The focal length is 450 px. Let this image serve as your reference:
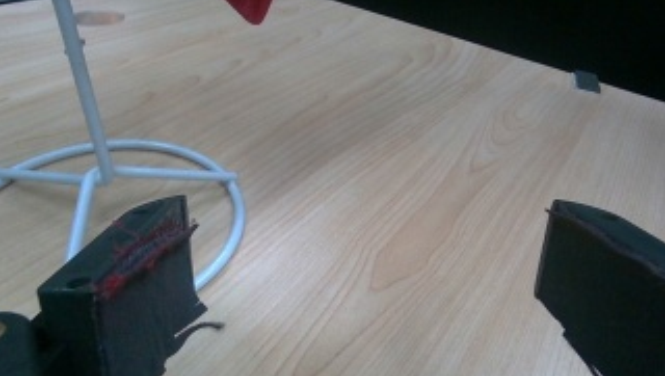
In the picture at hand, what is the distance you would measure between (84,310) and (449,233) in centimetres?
20.6

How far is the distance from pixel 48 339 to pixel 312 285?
14.5 cm

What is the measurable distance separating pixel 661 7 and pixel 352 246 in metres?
1.119

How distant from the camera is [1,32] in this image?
392mm

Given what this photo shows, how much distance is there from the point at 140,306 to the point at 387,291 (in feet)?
0.479

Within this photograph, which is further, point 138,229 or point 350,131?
point 350,131

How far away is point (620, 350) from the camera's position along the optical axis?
2.99 inches

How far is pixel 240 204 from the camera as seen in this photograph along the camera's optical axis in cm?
23.5

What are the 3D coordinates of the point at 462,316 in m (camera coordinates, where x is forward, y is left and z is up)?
(0.198, -0.058, -0.057)

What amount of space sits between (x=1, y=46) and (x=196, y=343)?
34.4 cm

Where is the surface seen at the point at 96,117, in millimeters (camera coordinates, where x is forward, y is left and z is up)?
(183, 96, 29)

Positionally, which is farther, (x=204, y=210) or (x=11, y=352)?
(x=204, y=210)

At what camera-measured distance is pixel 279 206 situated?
0.803 ft

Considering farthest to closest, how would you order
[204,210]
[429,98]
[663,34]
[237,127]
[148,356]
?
[663,34] → [429,98] → [237,127] → [204,210] → [148,356]

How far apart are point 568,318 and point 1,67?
409 millimetres

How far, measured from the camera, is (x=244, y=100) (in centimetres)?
33.7

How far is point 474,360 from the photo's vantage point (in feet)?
0.594

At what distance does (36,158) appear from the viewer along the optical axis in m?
0.247

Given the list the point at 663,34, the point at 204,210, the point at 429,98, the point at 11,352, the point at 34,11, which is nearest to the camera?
the point at 11,352

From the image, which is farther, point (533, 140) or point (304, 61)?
point (304, 61)

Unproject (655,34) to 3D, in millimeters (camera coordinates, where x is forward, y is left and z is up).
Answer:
(1021, -714, 339)

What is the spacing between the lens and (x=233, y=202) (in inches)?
9.38

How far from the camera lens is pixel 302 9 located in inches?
20.90
